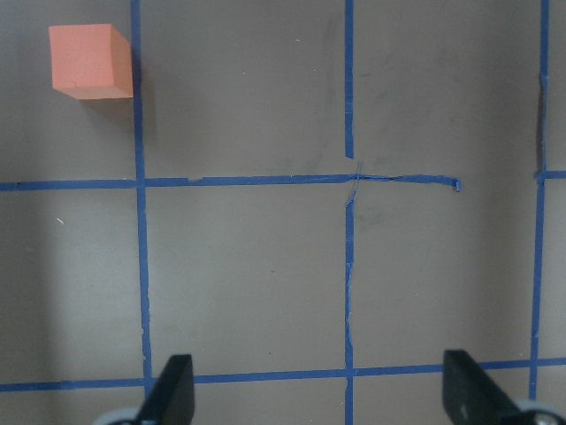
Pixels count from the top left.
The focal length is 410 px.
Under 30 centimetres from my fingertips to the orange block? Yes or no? no
